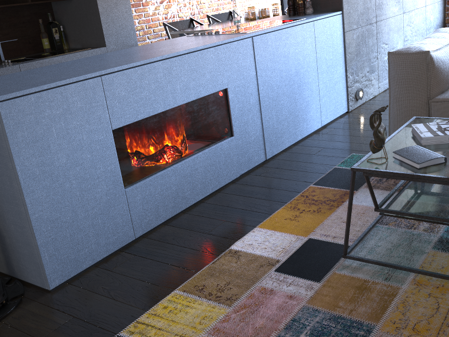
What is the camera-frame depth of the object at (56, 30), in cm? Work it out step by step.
Opposite edges: (50, 12), (58, 52)
Physical size parallel to the image plane: about 40.6 cm
Size in the image = sqrt((58 - 50)^2 + (52 - 12)^2) = 41 px
Focal length: about 520 px
Depth = focal length * physical size / size in the image = 520 * 40.6 / 41 = 514.9 cm
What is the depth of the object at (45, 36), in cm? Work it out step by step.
Opposite edges: (40, 19), (48, 53)
Physical size parallel to the image plane: about 34.8 cm
Size in the image = sqrt((48 - 40)^2 + (53 - 19)^2) = 35 px
Depth = focal length * physical size / size in the image = 520 * 34.8 / 35 = 517.0 cm
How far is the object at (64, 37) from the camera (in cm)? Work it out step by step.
Opposite edges: (60, 24), (67, 50)
Physical size parallel to the image plane: about 27.0 cm
Size in the image = sqrt((67 - 60)^2 + (50 - 24)^2) = 27 px
Depth = focal length * physical size / size in the image = 520 * 27.0 / 27 = 520.0 cm
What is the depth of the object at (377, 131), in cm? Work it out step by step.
Opposite edges: (377, 109), (377, 164)
Physical size parallel to the image plane: about 21.7 cm
Size in the image = 164 - 109 = 55 px
Depth = focal length * physical size / size in the image = 520 * 21.7 / 55 = 205.2 cm
